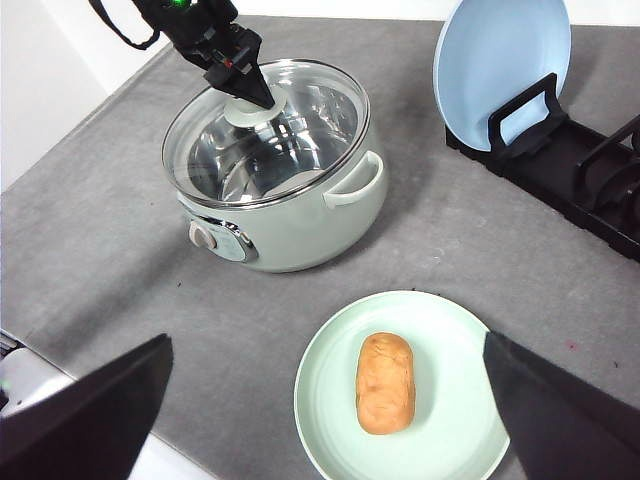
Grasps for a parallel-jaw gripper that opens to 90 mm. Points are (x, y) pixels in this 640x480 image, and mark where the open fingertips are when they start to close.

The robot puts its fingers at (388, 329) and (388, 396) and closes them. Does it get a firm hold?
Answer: No

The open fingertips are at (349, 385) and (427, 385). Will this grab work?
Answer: Yes

